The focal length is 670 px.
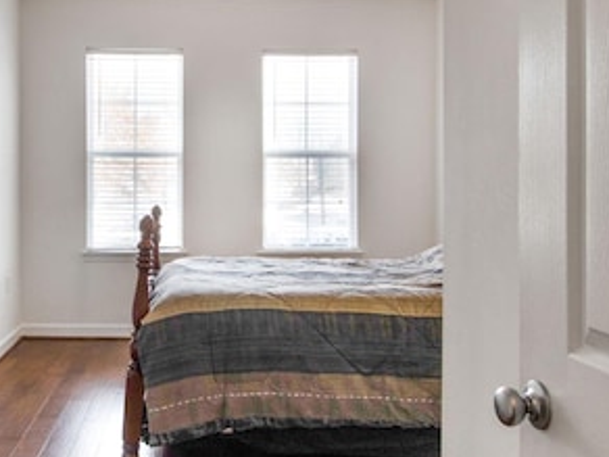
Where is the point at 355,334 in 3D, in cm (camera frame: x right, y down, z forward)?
(18, 41, 271)

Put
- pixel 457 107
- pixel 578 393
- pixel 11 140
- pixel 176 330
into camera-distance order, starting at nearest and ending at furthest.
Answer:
pixel 578 393, pixel 457 107, pixel 176 330, pixel 11 140

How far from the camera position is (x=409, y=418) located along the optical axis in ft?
8.82

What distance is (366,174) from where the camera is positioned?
213 inches

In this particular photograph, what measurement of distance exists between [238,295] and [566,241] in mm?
1939

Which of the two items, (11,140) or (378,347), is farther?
(11,140)

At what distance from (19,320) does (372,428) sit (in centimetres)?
319

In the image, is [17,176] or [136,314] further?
[17,176]

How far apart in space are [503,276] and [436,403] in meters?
1.67

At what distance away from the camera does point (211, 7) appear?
5.03m

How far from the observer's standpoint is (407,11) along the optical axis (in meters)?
5.34

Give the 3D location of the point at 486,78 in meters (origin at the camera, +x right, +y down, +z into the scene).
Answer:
(0.30, -0.26, 1.21)

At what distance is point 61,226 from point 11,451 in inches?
95.4

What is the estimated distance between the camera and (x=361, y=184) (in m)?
5.40

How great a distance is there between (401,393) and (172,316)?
929 millimetres

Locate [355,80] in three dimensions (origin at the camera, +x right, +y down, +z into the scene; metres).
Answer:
(0.37, -1.17, 5.33)

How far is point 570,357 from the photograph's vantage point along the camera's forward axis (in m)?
0.89

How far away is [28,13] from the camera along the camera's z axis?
4.74 meters

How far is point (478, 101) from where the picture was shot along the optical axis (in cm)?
125

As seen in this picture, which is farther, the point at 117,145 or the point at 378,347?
the point at 117,145

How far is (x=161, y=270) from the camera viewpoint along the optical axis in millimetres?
3929

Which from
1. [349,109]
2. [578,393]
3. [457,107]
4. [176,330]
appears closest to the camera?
[578,393]

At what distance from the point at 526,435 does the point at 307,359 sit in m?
1.70
